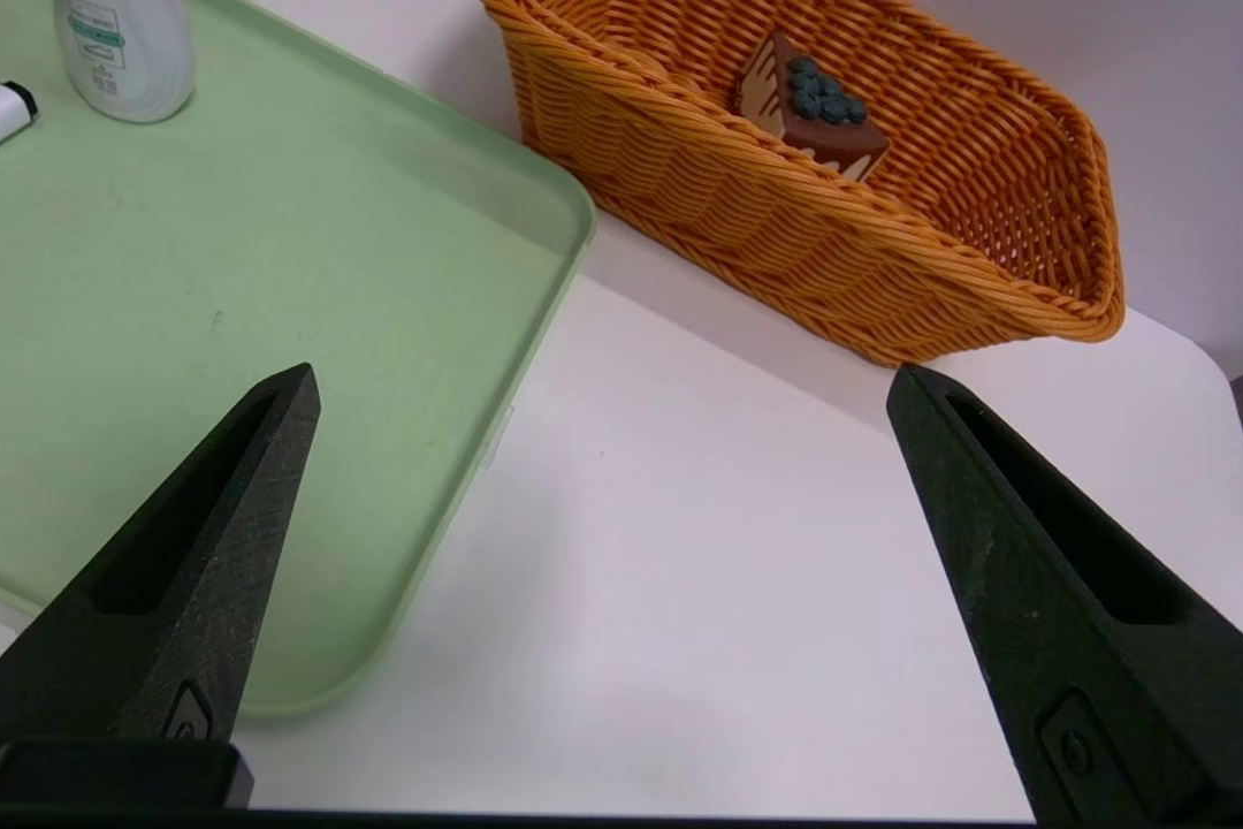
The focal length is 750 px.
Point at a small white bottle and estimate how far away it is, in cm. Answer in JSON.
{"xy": [123, 36], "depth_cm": 26.9}
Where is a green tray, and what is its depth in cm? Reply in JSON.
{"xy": [42, 324], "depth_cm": 24.7}
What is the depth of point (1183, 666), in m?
0.07
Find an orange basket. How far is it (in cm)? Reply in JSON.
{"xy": [947, 257], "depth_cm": 28.0}
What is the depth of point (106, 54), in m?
0.27
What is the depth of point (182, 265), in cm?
27.4
